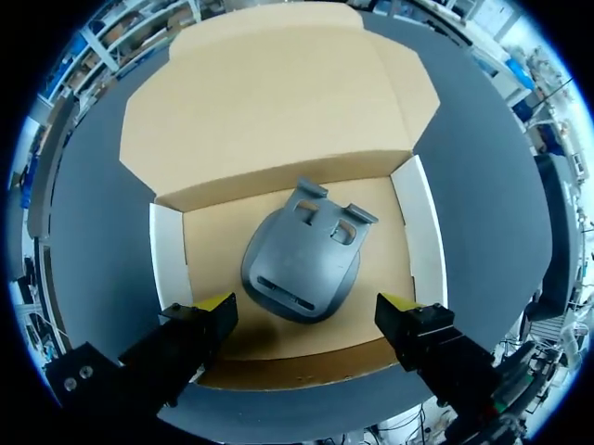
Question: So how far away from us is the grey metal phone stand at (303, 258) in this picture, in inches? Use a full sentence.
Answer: The grey metal phone stand at (303, 258) sits 5.3 in from the camera.

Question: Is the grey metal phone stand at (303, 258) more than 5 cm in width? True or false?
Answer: True.

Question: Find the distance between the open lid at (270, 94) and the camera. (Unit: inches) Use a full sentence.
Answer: The open lid at (270, 94) is at a depth of 4.3 in.

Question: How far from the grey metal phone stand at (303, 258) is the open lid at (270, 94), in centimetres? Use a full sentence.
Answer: The grey metal phone stand at (303, 258) lies at a distance from the open lid at (270, 94) of about 11.7 cm.

